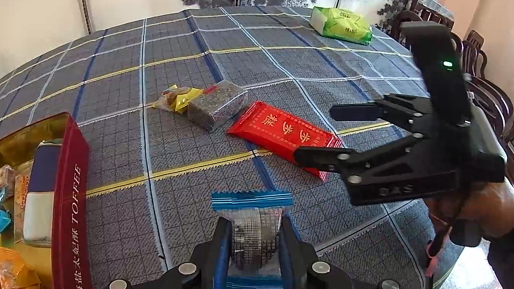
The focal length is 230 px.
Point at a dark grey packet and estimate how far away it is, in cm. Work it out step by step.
Location: (219, 101)
Edge pixels: (193, 122), (239, 86)
Size in the image = sqrt((239 - 193)^2 + (122 - 86)^2) = 58 px
Actual size: about 6.5 cm
Distance = focal length * actual size / size in the image = 230 * 6.5 / 58 = 25.8 cm
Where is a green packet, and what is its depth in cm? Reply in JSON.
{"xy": [330, 22], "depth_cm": 42.2}
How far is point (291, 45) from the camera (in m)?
0.401
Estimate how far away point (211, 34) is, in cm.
40.0
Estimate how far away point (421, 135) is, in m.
0.111
